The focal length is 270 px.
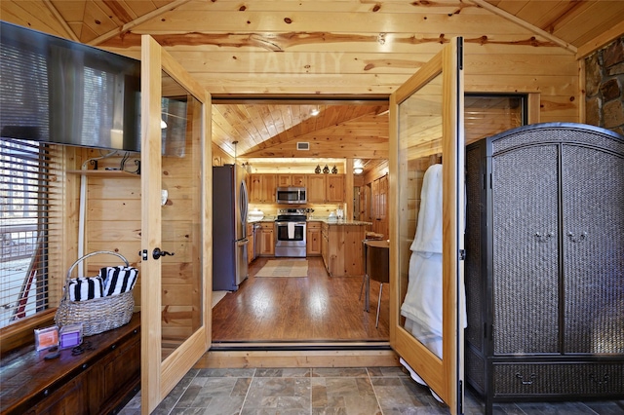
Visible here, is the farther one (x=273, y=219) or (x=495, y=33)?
(x=273, y=219)

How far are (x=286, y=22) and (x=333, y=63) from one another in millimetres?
498

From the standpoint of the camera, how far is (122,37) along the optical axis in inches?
84.0

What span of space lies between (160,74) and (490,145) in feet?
6.41

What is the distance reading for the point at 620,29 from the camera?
1.87 metres

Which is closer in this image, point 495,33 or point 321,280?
point 495,33

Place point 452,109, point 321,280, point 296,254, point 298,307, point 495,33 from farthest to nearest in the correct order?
point 296,254 → point 321,280 → point 298,307 → point 495,33 → point 452,109

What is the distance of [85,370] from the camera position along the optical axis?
4.67 ft

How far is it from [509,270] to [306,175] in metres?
5.94

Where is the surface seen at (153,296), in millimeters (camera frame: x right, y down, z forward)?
(-842, 474, 1439)

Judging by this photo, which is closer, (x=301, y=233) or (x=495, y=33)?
(x=495, y=33)

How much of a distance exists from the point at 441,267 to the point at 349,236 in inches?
119

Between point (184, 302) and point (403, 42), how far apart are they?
259cm

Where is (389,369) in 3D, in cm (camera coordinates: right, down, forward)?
(60, 125, 209)

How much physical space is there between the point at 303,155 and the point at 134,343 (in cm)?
465

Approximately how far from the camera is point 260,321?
273 centimetres

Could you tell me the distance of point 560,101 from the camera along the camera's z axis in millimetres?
2188

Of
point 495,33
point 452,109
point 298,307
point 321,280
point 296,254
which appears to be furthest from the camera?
point 296,254

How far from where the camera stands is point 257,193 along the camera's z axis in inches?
286

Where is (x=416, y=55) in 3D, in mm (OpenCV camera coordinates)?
(835, -1216, 2158)

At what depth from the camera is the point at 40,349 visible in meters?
1.48

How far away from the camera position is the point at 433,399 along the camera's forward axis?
1762 millimetres

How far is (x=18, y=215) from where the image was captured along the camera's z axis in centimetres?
164
